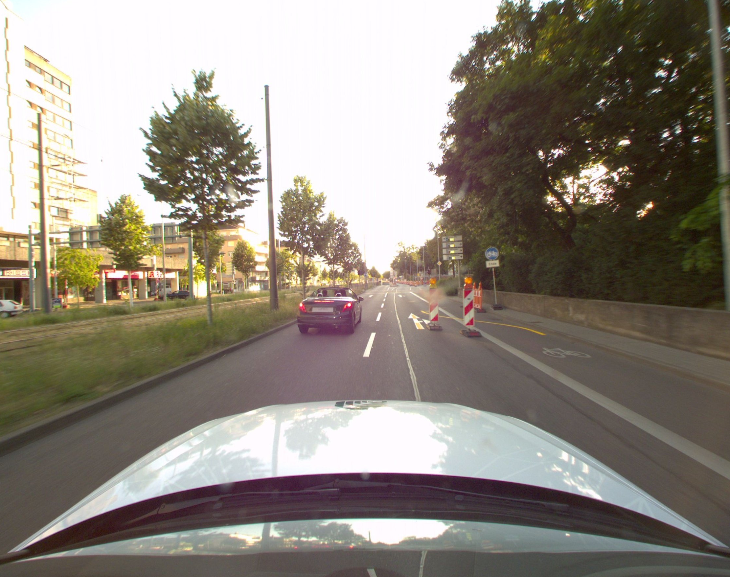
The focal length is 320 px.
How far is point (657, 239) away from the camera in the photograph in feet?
27.4

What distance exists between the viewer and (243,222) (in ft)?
28.3

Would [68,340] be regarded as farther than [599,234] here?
No

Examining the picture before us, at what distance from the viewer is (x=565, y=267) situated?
1237cm

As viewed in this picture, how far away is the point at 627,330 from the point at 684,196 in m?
3.41

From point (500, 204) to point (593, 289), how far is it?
432 centimetres

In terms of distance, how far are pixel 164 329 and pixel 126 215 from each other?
49.7 feet

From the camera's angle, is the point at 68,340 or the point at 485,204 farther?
the point at 485,204

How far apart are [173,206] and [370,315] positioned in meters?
8.41

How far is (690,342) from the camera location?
19.8 ft

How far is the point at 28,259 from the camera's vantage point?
1066 inches

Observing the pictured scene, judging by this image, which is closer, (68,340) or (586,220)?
(68,340)

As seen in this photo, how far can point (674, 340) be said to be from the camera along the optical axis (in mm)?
6381

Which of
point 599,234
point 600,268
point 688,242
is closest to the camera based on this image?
point 688,242

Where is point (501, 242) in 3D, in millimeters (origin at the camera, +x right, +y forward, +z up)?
(7806, 18582, 2630)

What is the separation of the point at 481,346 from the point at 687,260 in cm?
512

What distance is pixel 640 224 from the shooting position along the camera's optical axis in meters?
8.23

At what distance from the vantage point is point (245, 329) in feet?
27.5

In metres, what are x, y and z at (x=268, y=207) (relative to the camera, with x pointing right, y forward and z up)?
(-4.23, 13.58, 3.47)

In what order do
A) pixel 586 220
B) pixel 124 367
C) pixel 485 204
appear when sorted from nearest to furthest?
pixel 124 367 < pixel 485 204 < pixel 586 220

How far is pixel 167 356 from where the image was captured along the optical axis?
6052 mm

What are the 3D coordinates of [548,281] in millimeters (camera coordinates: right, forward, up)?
(7332, 13051, 285)

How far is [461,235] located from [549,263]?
16.4 meters
